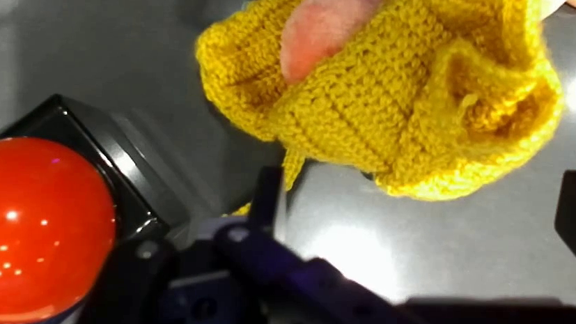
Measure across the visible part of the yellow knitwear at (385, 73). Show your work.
Real span ≈ 20.0 cm
Opposite edges: (204, 90), (548, 59)
Span in pixels = √((548 - 204)² + (90 - 59)²) = 345 px
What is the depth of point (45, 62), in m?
0.343
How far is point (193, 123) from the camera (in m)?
0.348
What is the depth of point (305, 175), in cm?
35.0
